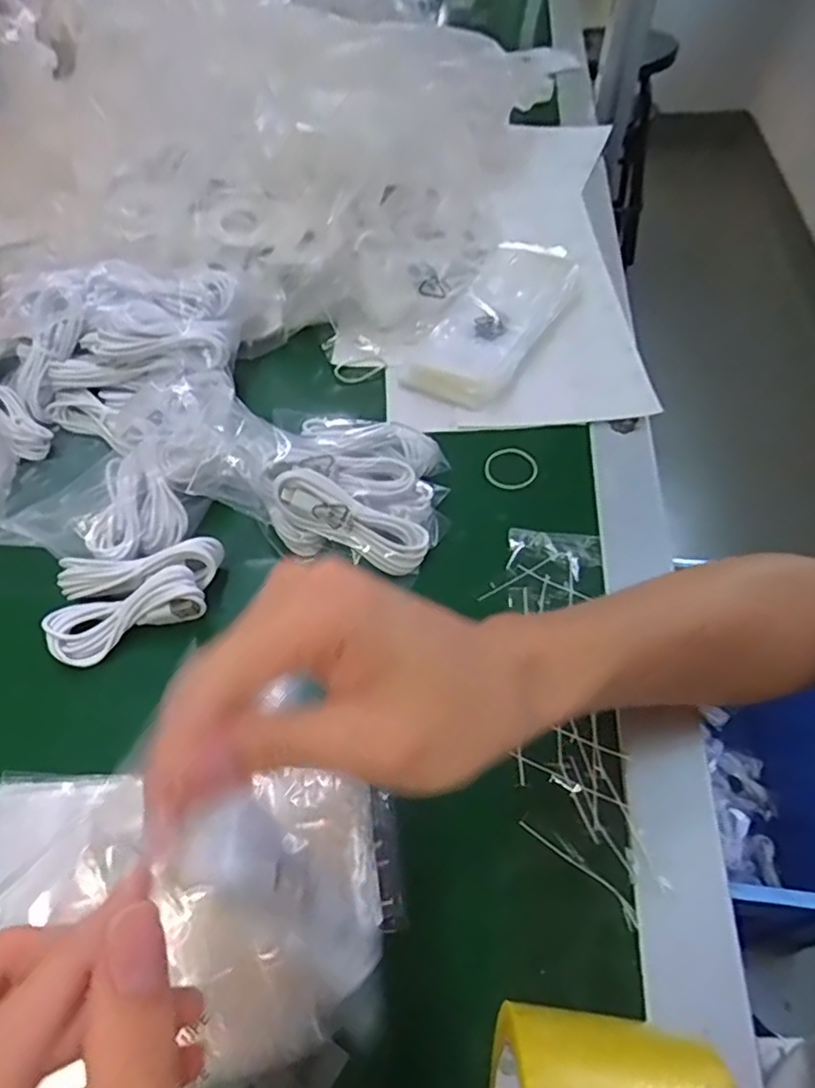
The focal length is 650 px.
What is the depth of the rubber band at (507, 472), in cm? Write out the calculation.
Endpoints: (482, 471), (539, 471)
Actual size ~ 3.8 cm
Apparent size = 539 - 482 = 57 px
Distance = focal length * actual size / apparent size = 650 * 3.8 / 57 = 43.3 cm
